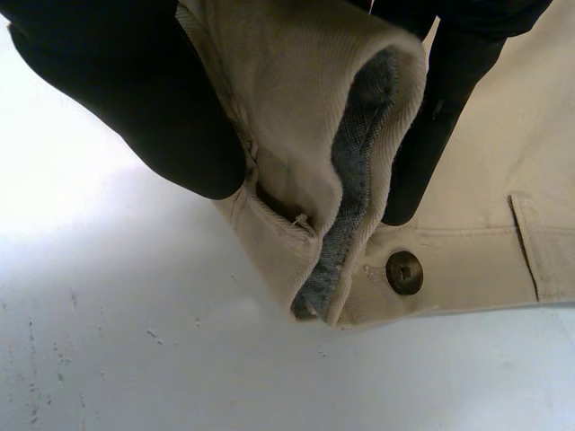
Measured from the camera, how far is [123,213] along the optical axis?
163mm

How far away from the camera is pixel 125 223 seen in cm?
16.2

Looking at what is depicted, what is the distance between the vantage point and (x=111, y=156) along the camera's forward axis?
169mm

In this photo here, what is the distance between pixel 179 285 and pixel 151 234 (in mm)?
27

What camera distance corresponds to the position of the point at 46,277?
0.15 m

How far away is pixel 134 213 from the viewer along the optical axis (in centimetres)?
16.4

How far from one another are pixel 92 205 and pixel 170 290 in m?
0.05

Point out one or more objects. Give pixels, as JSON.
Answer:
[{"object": "dark button", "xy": [404, 272]}]

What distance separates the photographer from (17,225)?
6.12 inches

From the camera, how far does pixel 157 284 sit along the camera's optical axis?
0.518ft

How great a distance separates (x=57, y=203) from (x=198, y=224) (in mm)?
64

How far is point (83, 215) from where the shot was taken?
161 millimetres

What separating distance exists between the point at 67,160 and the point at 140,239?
0.170ft

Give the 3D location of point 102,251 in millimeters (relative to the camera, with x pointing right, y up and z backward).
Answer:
(-81, -18, -158)

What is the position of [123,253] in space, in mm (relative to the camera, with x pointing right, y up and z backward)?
(-72, -19, -159)
